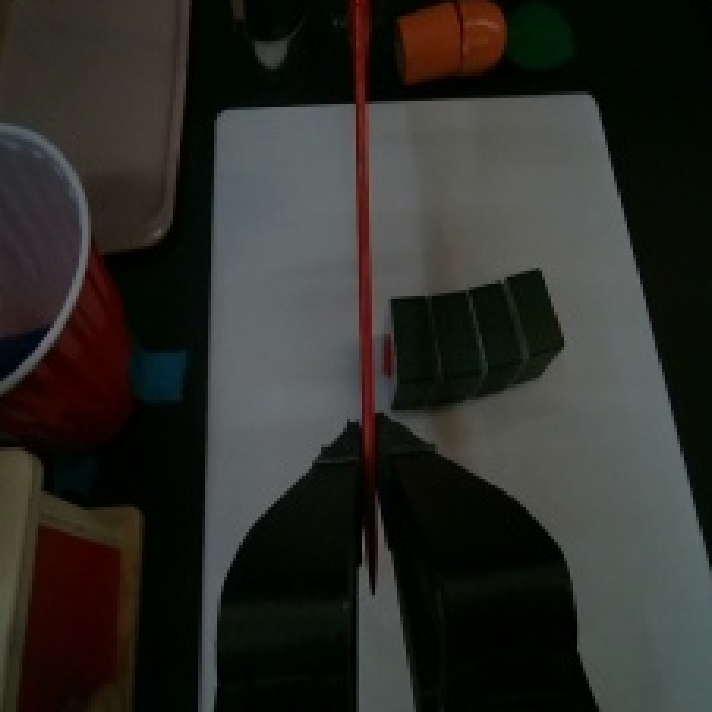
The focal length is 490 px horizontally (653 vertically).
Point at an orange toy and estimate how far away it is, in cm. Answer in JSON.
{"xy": [448, 36], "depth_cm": 32.1}
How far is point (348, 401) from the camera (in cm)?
27.3
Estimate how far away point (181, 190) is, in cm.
31.8
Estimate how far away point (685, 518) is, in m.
0.253
